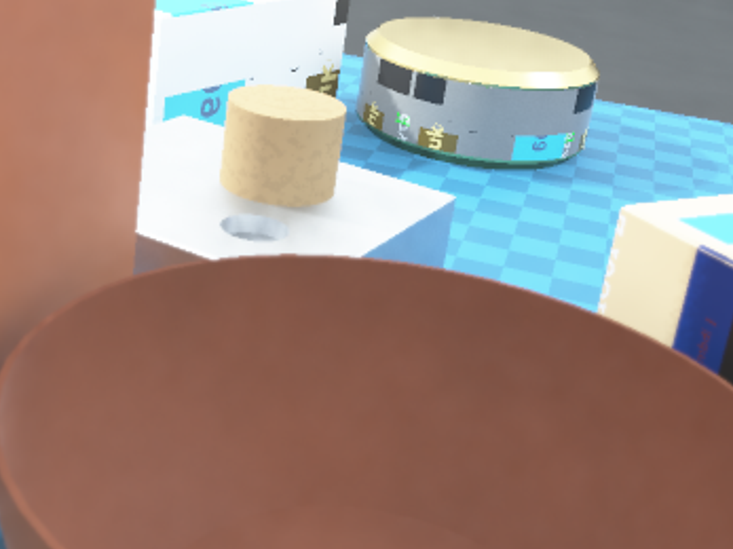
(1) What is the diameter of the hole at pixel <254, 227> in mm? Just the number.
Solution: 16
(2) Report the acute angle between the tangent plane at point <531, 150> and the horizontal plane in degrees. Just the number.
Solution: 89
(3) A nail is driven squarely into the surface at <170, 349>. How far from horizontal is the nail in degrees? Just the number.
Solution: 20
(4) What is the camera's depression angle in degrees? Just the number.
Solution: 23
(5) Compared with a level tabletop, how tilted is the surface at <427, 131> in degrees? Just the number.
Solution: 90
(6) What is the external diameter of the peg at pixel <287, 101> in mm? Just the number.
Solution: 29
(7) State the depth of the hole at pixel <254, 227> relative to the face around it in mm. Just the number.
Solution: 5
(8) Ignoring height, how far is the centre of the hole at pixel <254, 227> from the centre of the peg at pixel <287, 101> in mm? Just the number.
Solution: 31
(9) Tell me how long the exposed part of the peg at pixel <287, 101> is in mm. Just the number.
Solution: 22
